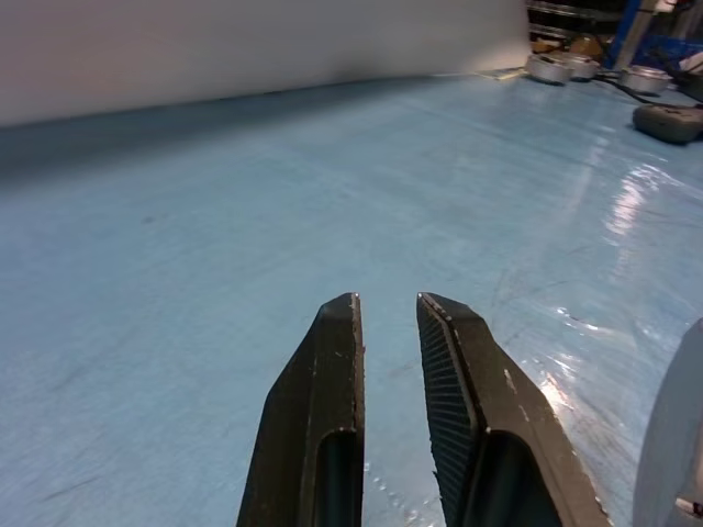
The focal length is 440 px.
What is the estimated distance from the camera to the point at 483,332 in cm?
7.9

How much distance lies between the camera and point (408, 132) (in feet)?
1.662

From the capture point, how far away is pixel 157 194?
1.045ft

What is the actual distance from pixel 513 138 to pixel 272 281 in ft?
1.353

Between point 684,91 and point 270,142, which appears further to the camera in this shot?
point 684,91

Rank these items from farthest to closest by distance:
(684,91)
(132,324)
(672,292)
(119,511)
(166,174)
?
(684,91) → (166,174) → (672,292) → (132,324) → (119,511)

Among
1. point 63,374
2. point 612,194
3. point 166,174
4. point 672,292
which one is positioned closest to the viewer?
point 63,374

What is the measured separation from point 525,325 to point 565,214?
174 mm

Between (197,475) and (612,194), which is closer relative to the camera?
(197,475)

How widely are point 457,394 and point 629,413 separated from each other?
18.5cm

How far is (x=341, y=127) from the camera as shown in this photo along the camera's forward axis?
0.488 meters

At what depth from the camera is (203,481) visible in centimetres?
15.4

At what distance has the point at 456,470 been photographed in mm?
68

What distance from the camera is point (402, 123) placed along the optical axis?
53.2 centimetres

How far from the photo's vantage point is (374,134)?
0.484 metres

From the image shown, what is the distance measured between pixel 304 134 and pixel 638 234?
0.327m

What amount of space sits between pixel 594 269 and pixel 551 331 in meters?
0.092

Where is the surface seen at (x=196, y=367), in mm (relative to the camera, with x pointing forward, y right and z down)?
(195, -70, 46)

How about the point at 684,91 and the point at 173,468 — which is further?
the point at 684,91

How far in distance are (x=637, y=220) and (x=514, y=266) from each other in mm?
174

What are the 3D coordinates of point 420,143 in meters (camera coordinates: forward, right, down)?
(0.478, 0.077, -0.134)

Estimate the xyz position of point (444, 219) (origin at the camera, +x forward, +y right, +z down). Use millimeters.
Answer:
(341, 73, -36)

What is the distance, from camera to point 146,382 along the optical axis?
0.186m
